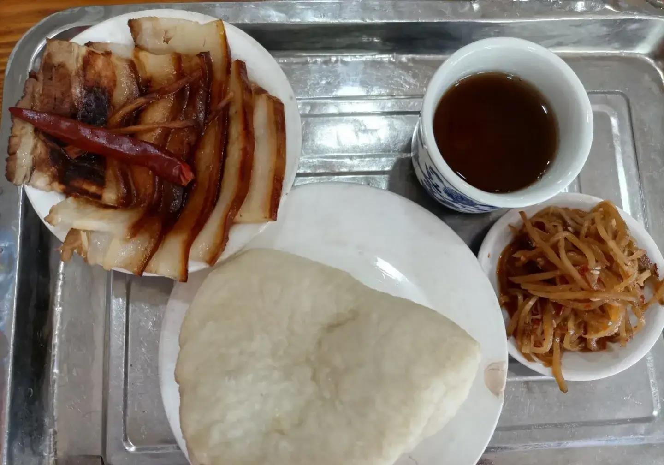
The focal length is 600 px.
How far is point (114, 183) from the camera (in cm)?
28.2
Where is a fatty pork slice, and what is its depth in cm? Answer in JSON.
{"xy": [144, 179], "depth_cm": 28.3}
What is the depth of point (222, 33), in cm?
29.2
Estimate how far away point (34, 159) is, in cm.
27.4
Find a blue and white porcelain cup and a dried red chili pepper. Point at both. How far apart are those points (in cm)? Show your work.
Blue and white porcelain cup: at (538, 77), depth ≈ 29.4 cm
Dried red chili pepper: at (109, 144), depth ≈ 27.3 cm
Offset across the image ≈ 20.5 cm
Depth offset = 29.4 − 27.3 = 2.1 cm
Distance = √(offset across the image² + depth offset²) = √(20.5² + 2.1²) = 20.6 cm
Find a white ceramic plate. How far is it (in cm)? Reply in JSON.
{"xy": [255, 71], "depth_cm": 30.1}
